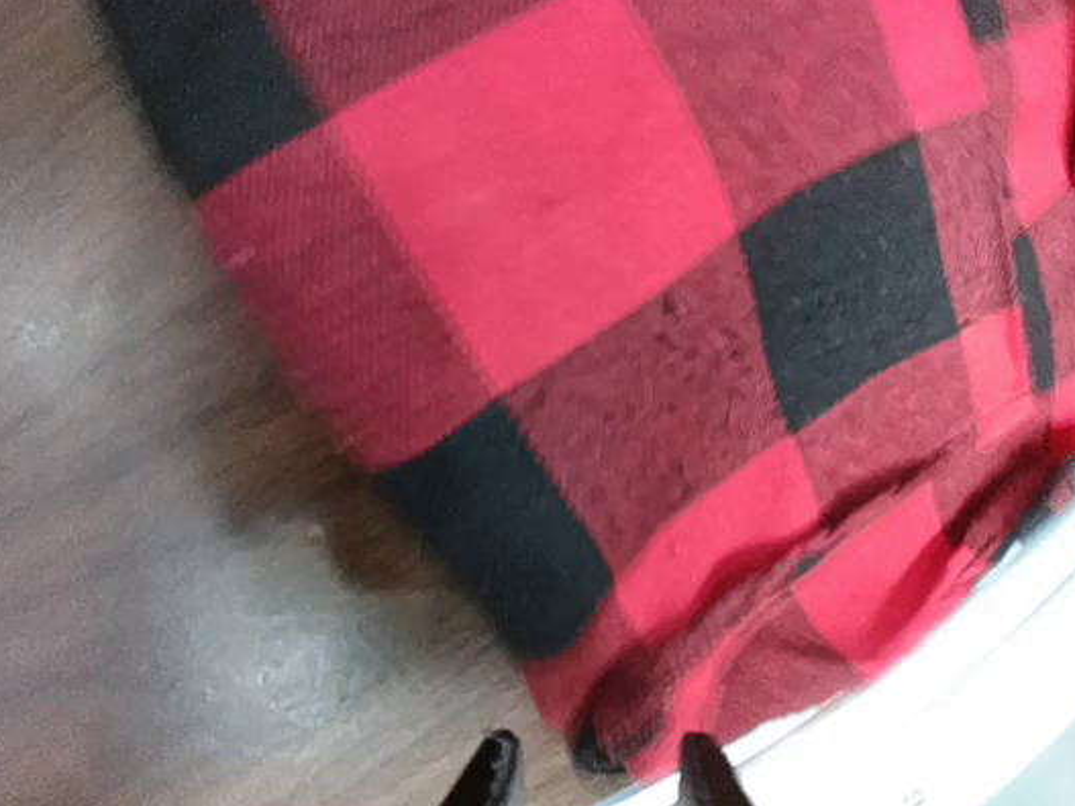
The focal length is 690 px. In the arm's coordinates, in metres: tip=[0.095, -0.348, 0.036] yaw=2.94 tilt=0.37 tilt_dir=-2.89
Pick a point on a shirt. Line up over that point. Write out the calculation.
Shirt: at (596, 264)
Spot straight below the gripper: (555, 673)
Offset right in the picture ~ 0.006 m
Offset up in the picture ~ 0.070 m
Picture right, in the arm's axes = (cos(yaw), sin(yaw)) = (cos(2.94), sin(2.94)) = (-0.980, 0.200)
Picture up, in the arm's axes = (-sin(yaw), cos(yaw)) = (-0.200, -0.980)
Move = offset right * picture right + offset up * picture up = 0.006 * (-0.980, 0.200) + 0.070 * (-0.200, -0.980) = (-0.020, -0.067) m
Target = tip + move = (0.095, -0.348) + (-0.020, -0.067) = (0.075, -0.415) m
Length of the move = sqrt((-0.020)**2 + (-0.067)**2) = 0.070 m
Lined up already (within 0.02 m)? 0.070 >= 0.02, so no
